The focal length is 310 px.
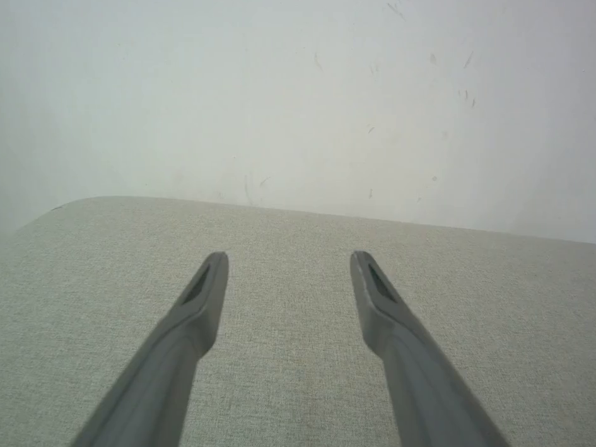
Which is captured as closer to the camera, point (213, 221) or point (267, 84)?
point (213, 221)

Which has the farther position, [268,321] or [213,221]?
[213,221]

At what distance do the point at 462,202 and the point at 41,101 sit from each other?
872mm

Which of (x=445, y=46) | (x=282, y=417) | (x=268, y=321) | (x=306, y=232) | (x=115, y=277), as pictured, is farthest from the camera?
(x=445, y=46)

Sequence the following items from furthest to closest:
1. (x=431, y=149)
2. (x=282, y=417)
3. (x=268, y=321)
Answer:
(x=431, y=149) → (x=268, y=321) → (x=282, y=417)

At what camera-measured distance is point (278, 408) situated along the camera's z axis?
0.216m

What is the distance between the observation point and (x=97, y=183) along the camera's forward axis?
0.664 m

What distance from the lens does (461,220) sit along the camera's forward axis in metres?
0.688

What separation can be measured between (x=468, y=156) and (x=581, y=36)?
0.270m

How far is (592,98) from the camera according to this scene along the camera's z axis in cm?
55.8

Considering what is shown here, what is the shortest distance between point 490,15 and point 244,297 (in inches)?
23.46

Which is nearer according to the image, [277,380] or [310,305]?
[277,380]

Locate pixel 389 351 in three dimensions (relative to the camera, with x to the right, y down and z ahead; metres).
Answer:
(0.021, 0.030, 0.073)

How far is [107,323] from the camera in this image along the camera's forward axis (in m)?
0.263

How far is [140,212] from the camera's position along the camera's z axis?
1.509 feet

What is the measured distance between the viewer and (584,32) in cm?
50.4

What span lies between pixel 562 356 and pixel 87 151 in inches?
31.62

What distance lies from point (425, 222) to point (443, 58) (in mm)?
331

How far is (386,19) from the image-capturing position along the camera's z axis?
50.7 centimetres

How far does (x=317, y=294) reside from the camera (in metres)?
0.310

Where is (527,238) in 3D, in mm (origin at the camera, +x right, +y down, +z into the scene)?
(377, 25, 504)

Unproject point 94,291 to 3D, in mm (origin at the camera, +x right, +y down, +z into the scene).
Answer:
(-194, 65, 297)

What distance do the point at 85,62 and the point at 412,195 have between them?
67.8 cm
